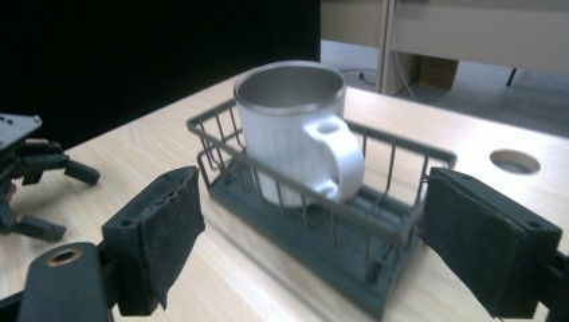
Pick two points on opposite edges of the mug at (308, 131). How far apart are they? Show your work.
True size: about 7.8 cm
Endpoints: (247, 147), (344, 122)
Apparent size = sqrt((344 - 247)^2 + (147 - 122)^2) = 100 px
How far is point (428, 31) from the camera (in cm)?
144.4
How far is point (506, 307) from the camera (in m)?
0.066
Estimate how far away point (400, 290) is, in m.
0.241
